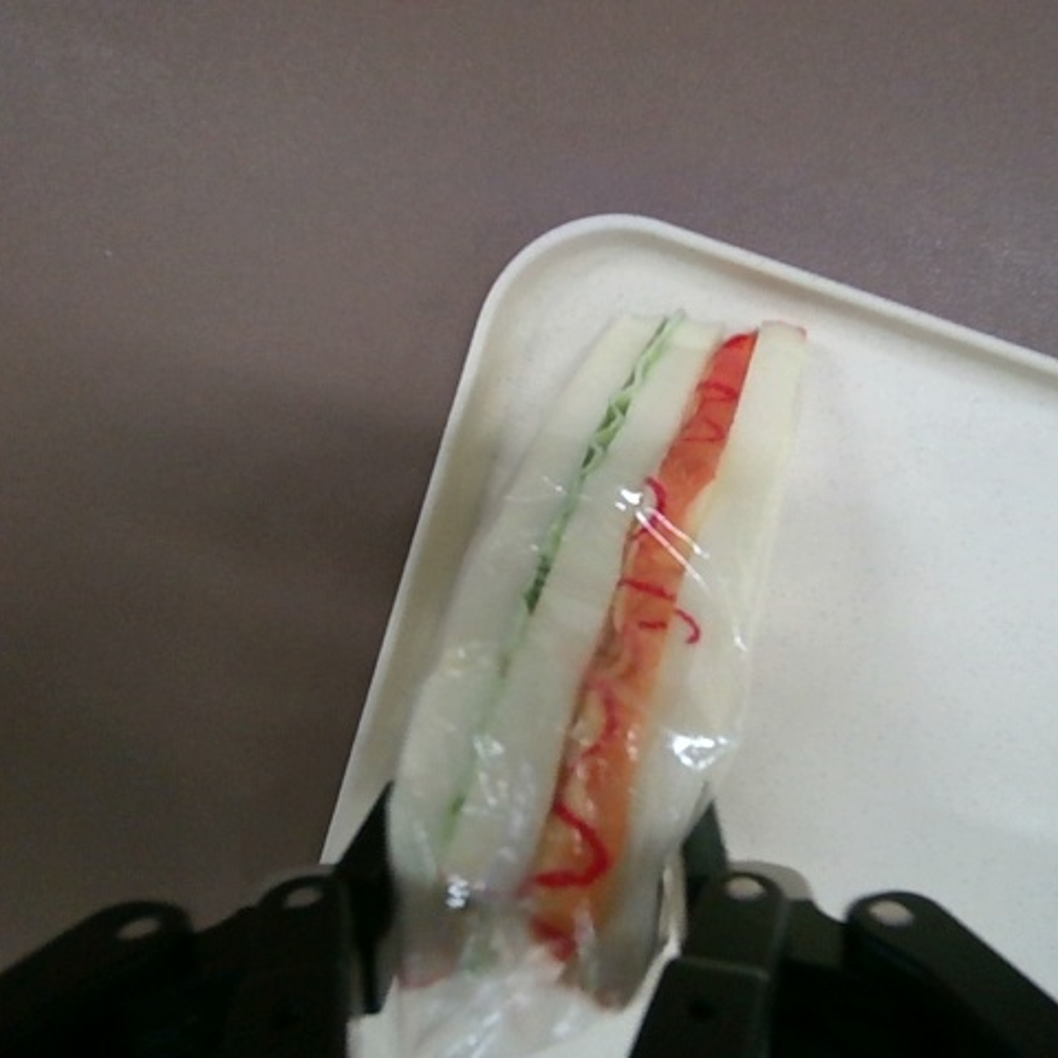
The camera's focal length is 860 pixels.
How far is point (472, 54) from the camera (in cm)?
20.5
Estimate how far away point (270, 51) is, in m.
0.21
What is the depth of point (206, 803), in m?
0.24
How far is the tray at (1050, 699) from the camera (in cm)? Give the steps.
True size ≈ 14.5 cm
Opposite edges: (847, 900), (987, 338)
Size in pixels = √((987 - 847)² + (900 - 338)²) = 579 px
Depth = focal length × true size / size in pixels = 860 × 14.5 / 579 = 21.5 cm
